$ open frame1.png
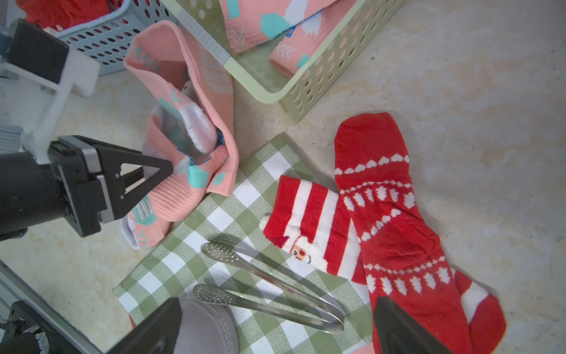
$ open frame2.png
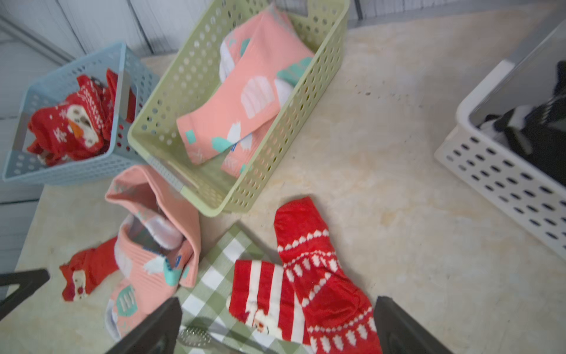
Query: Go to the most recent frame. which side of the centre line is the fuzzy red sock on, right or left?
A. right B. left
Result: B. left
